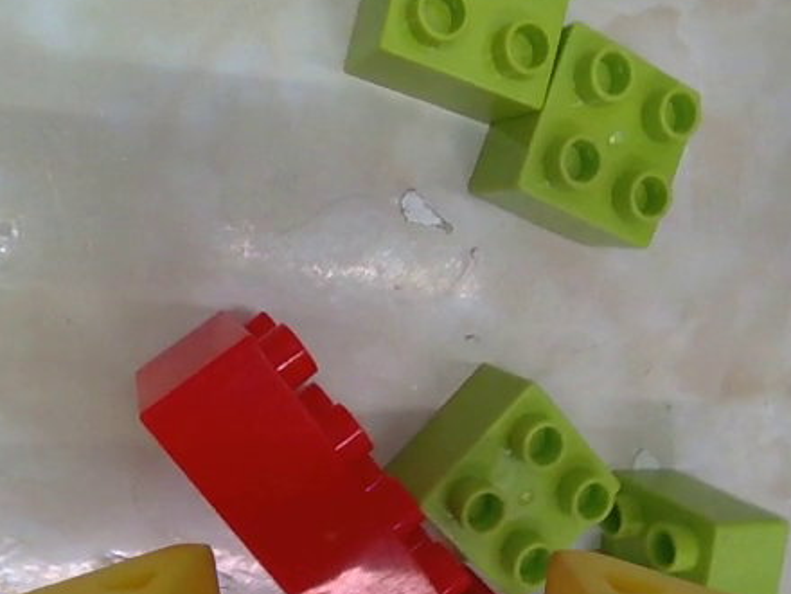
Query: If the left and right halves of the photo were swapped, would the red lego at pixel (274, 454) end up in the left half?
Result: no
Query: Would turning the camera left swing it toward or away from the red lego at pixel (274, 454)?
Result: toward
